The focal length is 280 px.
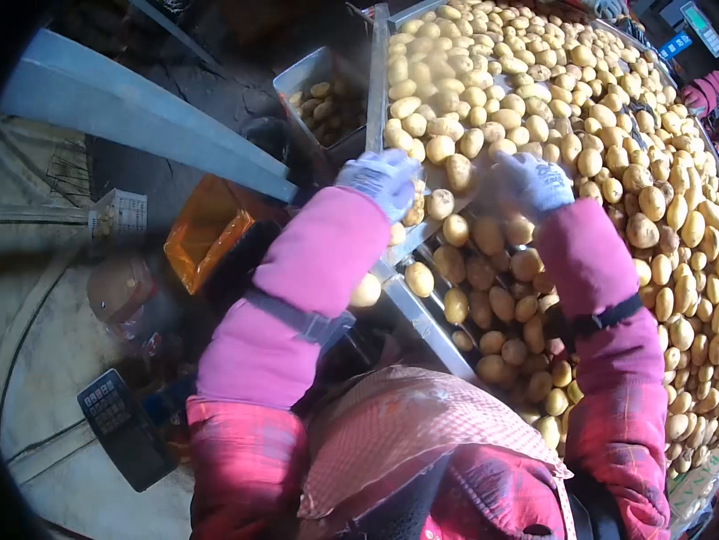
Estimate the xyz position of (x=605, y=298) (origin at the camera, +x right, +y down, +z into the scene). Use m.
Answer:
(0.247, 0.028, 0.195)

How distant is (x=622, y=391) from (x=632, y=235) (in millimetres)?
239

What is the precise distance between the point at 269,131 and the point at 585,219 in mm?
1300

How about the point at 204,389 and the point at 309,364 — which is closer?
the point at 204,389

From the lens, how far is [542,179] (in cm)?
26.0

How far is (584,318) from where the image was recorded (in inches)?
9.28

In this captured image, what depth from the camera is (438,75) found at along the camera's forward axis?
0.375 m

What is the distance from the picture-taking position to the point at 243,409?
0.195m

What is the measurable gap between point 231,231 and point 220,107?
1.492 metres

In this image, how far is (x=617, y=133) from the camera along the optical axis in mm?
266

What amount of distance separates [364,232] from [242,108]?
172.0 cm

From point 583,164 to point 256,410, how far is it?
0.531 m

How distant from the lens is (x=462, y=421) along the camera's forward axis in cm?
15.7

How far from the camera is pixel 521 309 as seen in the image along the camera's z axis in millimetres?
340

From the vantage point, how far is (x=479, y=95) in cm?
37.2

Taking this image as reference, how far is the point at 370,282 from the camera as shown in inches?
14.39

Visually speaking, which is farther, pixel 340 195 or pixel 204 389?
pixel 340 195

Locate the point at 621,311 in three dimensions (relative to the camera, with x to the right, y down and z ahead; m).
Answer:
(0.269, 0.042, 0.186)

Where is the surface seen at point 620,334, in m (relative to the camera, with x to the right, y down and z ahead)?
(0.261, 0.064, 0.179)

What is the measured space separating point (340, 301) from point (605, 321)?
0.279 m
